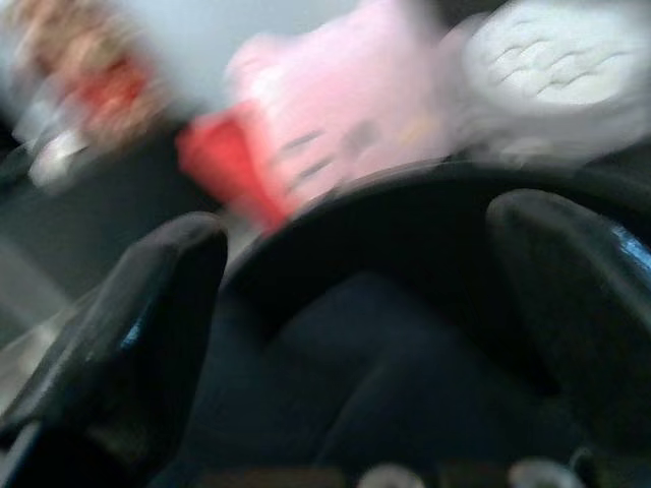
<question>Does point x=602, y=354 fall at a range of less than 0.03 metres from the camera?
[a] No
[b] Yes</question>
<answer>[a]</answer>
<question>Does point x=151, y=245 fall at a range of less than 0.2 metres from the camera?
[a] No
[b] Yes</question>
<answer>[b]</answer>
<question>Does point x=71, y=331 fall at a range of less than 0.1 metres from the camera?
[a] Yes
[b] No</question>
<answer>[a]</answer>
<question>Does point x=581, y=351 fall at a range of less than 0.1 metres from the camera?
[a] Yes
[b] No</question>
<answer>[a]</answer>
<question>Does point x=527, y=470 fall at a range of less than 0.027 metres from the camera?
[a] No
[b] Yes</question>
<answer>[a]</answer>
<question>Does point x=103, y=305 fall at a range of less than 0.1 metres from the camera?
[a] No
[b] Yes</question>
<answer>[b]</answer>
